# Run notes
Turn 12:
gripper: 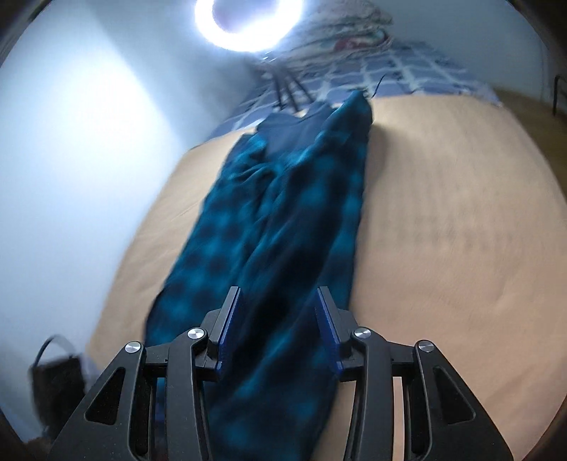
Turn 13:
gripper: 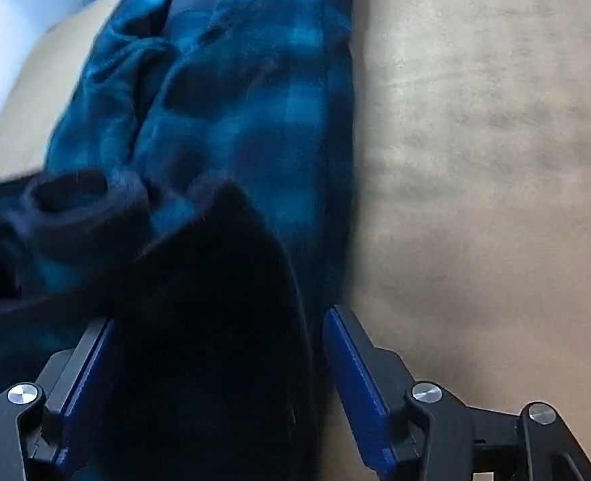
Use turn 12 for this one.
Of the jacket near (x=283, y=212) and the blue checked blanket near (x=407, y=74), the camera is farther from the blue checked blanket.
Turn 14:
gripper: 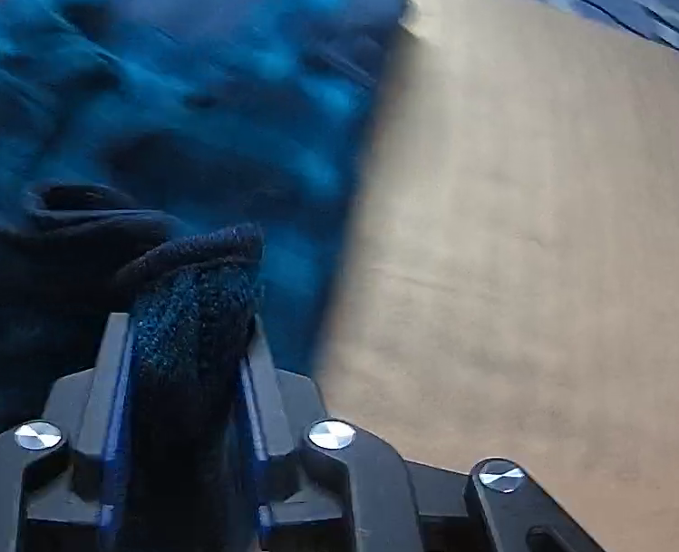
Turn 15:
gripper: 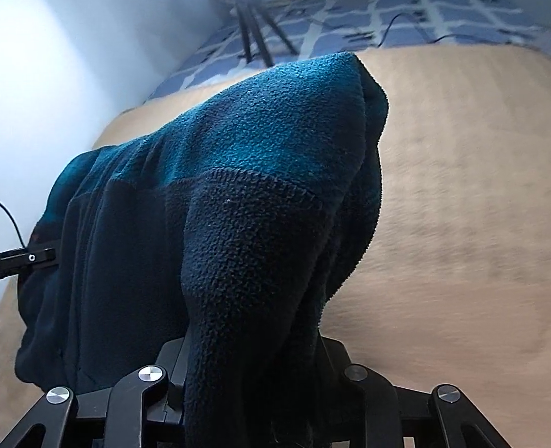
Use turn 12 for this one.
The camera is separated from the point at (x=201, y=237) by 36 centimetres.
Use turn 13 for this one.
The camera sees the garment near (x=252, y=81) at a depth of 22 centimetres.
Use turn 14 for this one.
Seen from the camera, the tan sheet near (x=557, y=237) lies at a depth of 29 centimetres.
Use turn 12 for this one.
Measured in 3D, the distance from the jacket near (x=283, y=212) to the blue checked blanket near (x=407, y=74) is 65 centimetres.
